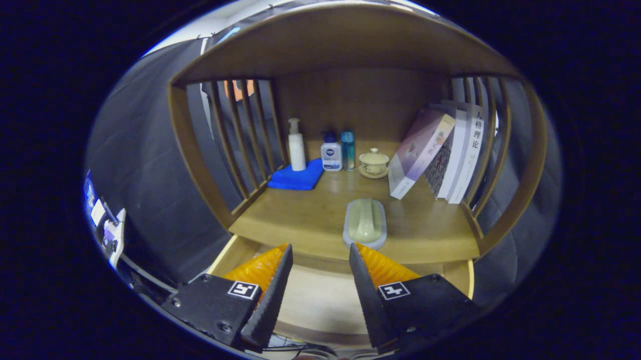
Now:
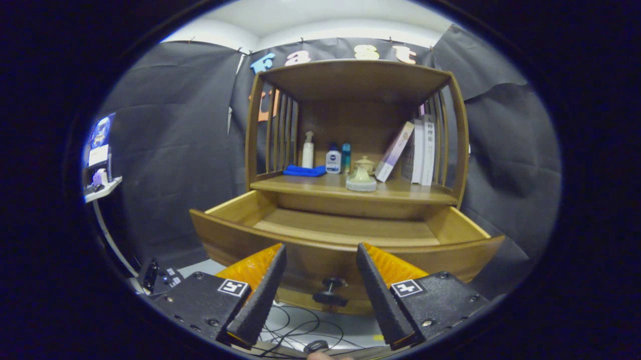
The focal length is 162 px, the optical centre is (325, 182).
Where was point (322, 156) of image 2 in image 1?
[316, 146]
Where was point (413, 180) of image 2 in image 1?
[440, 194]
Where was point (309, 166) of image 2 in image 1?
[301, 166]
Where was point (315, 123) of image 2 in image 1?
[300, 104]
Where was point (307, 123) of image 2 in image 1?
[288, 106]
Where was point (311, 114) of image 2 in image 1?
[292, 93]
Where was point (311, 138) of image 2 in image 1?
[297, 126]
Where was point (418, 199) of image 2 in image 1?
[436, 262]
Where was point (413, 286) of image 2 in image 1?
on the gripper
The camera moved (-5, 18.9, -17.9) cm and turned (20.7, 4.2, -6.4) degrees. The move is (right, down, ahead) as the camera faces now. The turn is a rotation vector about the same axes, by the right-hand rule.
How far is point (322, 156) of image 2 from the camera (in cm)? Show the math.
Same point in image 1: (316, 146)
Lens distortion: too large to triangulate
Depth by eye ~ 70.9 cm
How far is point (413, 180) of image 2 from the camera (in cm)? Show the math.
Same point in image 1: (440, 194)
Lens distortion: too large to triangulate
Depth by eye ~ 47.9 cm
